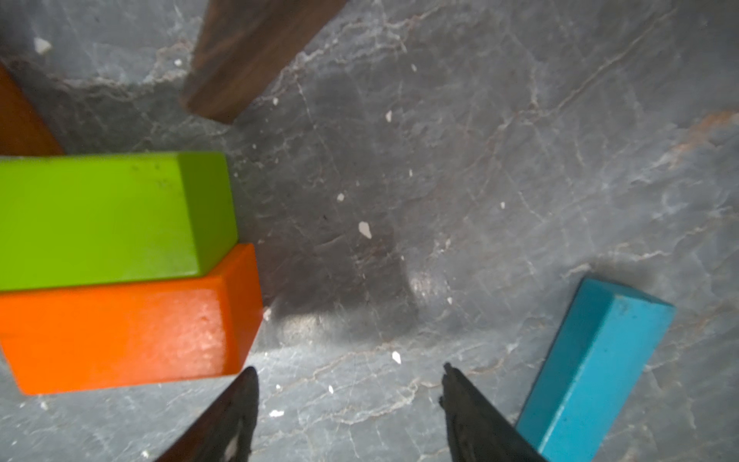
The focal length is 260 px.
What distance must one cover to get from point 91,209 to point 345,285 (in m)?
0.08

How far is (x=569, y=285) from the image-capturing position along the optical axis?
0.370ft

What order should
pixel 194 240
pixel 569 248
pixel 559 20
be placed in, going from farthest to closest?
pixel 569 248 > pixel 559 20 > pixel 194 240

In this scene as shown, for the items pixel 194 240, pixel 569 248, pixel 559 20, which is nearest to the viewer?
pixel 194 240

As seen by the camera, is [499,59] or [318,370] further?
[318,370]

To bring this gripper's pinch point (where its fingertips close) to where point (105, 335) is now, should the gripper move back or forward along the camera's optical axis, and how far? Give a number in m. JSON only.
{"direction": "back", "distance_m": 0.026}

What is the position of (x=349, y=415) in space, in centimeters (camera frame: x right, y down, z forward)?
(-0.3, 7.9, 12.0)

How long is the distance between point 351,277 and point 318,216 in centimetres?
2.6

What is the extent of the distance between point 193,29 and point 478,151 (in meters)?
0.10

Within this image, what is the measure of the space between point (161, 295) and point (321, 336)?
0.197 ft

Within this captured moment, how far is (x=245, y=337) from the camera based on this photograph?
80 mm

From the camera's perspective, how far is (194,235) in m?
0.07

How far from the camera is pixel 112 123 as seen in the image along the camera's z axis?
0.08 m

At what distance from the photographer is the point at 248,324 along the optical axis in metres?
0.08

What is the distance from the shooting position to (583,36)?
0.289 ft

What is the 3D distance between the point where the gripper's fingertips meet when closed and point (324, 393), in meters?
0.03

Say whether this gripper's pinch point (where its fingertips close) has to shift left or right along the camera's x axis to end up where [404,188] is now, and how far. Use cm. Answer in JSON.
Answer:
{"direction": "right", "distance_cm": 1.7}

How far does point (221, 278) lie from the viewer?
0.07 metres

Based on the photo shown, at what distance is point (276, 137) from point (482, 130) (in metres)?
0.07

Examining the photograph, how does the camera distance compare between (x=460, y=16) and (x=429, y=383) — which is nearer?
(x=460, y=16)

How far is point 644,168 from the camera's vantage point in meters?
0.10

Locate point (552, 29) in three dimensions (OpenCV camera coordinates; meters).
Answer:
(0.066, -0.063, 0.087)

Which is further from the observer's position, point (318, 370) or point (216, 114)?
point (318, 370)

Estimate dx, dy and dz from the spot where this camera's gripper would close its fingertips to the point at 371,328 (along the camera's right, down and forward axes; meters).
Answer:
(0.006, -0.012, 0.014)

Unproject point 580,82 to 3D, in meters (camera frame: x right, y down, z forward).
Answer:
(0.080, -0.049, 0.092)

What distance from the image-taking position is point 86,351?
0.230 ft
